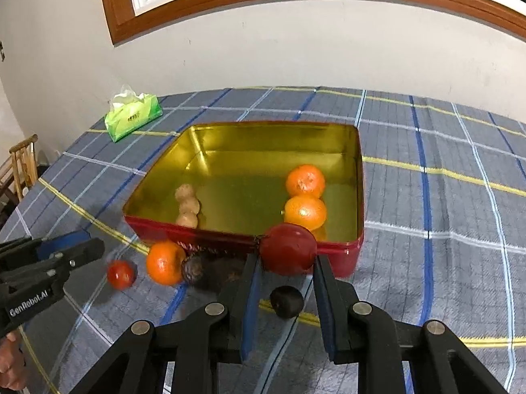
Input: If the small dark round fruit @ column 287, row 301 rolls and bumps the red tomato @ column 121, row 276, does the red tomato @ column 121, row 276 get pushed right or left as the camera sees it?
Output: left
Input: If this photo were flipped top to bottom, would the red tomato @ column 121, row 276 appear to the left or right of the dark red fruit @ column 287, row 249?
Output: left
